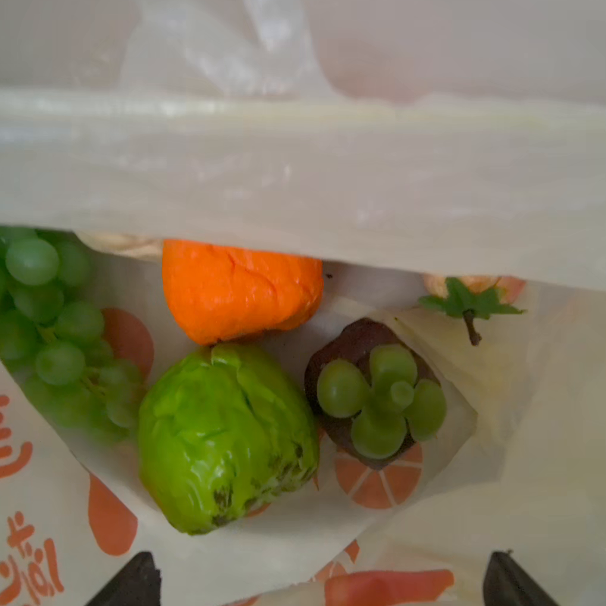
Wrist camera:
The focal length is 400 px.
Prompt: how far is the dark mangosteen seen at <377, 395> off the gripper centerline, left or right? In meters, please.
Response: 0.020 m to the right.

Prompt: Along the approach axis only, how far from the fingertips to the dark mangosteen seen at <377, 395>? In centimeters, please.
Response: About 6.5 cm.

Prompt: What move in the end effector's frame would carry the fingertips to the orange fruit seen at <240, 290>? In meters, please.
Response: 0.032 m to the left, 0.036 m up and 0.078 m forward.

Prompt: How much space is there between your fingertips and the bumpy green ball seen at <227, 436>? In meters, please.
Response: About 0.058 m.

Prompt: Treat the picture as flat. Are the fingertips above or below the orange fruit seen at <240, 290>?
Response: Below.

